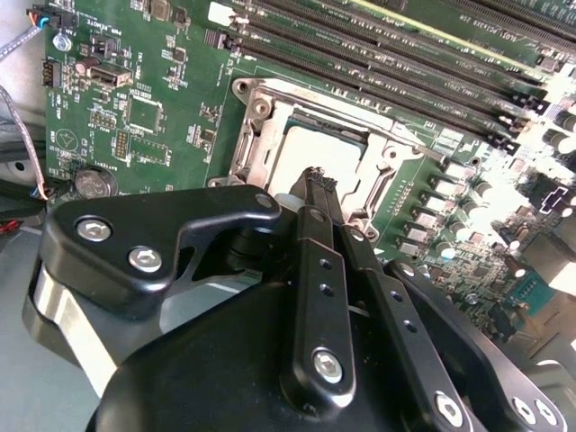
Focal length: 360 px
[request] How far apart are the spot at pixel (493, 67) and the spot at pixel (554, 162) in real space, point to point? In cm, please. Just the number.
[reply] 6.5
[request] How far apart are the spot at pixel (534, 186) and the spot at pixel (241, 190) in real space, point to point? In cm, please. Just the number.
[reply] 16.6
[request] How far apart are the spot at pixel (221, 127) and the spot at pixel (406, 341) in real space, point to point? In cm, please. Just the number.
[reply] 14.2
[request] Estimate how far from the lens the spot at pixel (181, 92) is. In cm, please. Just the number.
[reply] 17.7
